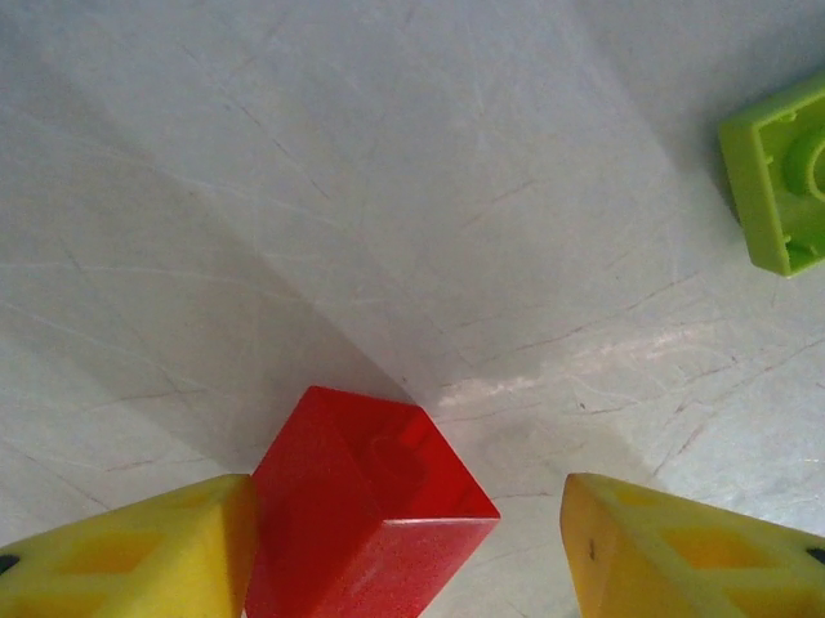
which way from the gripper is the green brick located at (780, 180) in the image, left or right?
Right.
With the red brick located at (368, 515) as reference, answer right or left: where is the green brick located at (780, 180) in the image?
Right.
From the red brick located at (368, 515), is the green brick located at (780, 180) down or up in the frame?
Up.
